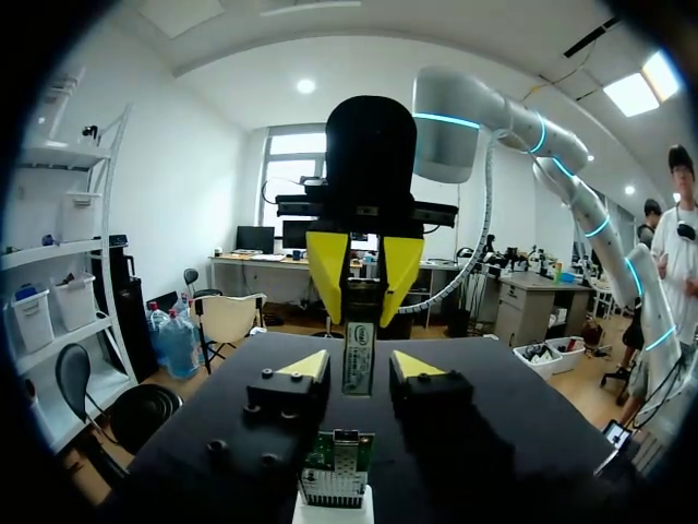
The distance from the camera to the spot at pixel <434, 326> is 2.6 metres.
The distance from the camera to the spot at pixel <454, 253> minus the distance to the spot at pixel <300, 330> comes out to 0.5 metres.
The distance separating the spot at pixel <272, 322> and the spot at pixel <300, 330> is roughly 0.4 metres.
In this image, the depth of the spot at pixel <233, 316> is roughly 1.2 metres.
